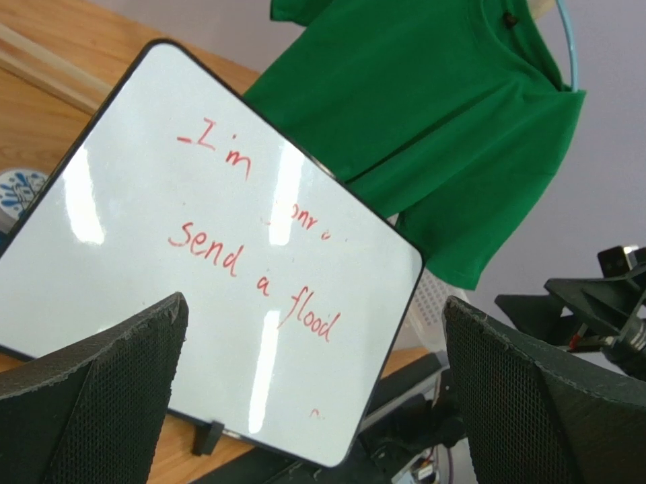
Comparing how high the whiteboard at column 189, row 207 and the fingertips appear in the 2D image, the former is higher.
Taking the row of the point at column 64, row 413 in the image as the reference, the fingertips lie above it.
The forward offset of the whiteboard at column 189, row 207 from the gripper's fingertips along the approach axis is 21.0 cm.
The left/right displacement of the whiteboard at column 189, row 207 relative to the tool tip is 12.1 cm left.
